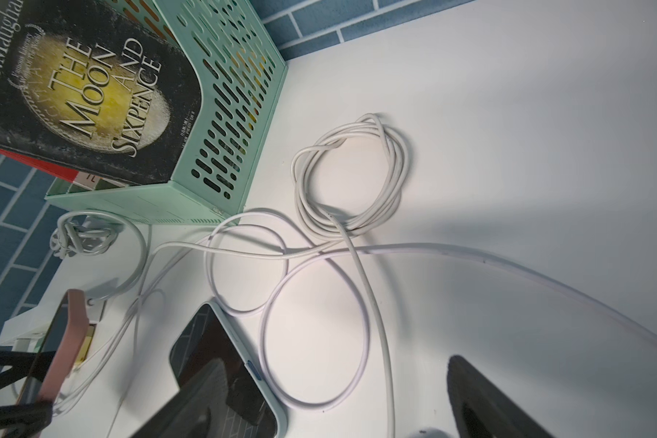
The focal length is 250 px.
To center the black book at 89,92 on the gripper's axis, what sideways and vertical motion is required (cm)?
left: 23.0 and up: 9.0
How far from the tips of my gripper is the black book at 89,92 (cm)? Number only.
31.6
